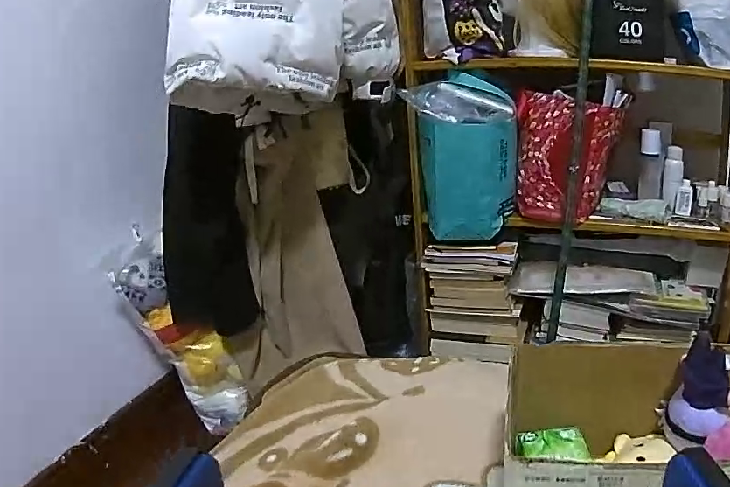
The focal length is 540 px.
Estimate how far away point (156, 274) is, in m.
1.009
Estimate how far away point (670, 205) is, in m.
1.061
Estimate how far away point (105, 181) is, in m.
0.974
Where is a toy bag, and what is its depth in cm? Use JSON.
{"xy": [181, 341], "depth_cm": 106.0}
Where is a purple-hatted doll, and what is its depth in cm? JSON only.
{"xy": [701, 393], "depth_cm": 35.7}
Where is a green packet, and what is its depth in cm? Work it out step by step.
Location: (552, 443)
Edges: (515, 442), (587, 444)
Span in the image = sqrt((587 - 515)^2 + (444 - 442)^2) = 72 px
True span ≈ 5.8 cm
Distance = focal length * true span / span in the image = 540 * 5.8 / 72 = 43.5 cm
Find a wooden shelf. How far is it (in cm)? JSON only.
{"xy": [670, 231], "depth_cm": 100.1}
